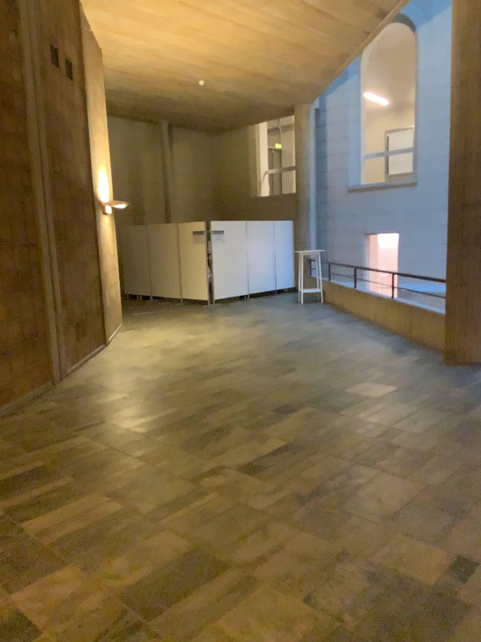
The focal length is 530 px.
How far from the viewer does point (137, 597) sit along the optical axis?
7.53 ft

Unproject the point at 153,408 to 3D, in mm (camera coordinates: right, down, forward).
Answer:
(-792, 866, 4844)

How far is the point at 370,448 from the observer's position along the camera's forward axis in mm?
3762

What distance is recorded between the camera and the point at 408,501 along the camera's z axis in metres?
3.01

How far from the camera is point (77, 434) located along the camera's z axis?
4250 mm

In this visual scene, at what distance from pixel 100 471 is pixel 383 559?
75.7 inches

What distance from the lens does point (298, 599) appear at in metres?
2.25

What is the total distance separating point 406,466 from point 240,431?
4.36 feet

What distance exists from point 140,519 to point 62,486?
71cm

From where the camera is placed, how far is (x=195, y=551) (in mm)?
2613

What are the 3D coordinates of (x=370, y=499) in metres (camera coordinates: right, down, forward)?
(0.76, 1.07, 3.06)

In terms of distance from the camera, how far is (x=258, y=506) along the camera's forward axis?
3.03m

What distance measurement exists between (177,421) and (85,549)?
188 centimetres

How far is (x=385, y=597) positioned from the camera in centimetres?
225

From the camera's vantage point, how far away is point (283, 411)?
15.3 feet

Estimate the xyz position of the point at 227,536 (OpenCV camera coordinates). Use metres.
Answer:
(-0.06, 1.15, 2.73)
